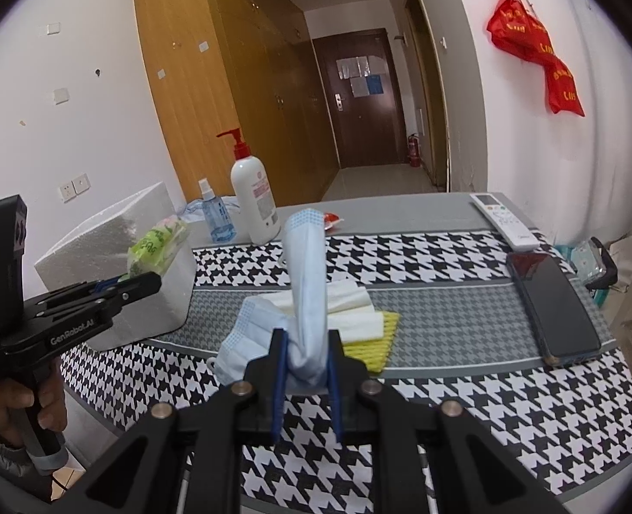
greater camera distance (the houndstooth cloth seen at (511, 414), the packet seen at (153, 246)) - the packet
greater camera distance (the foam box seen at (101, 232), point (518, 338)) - the foam box seen at (101, 232)
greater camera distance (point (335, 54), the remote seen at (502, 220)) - point (335, 54)
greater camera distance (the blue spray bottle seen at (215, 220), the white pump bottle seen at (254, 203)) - the blue spray bottle
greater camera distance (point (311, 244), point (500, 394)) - point (500, 394)
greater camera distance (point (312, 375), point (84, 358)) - point (84, 358)
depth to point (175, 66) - 1.152 m
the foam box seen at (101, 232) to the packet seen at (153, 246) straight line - 0.091 m
